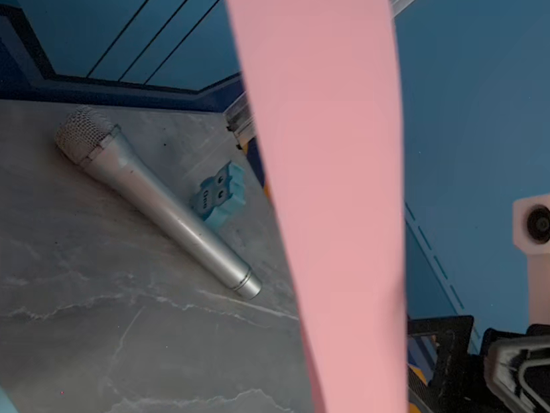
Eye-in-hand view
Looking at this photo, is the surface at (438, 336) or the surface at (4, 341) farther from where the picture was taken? I think the surface at (4, 341).
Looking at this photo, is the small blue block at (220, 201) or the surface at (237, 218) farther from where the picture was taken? I think the surface at (237, 218).
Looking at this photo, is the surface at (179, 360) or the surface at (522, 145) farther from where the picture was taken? I think the surface at (522, 145).
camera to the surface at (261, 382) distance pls It's roughly 17.9 inches from the lens.
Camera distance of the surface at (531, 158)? It's 20.6 inches away.
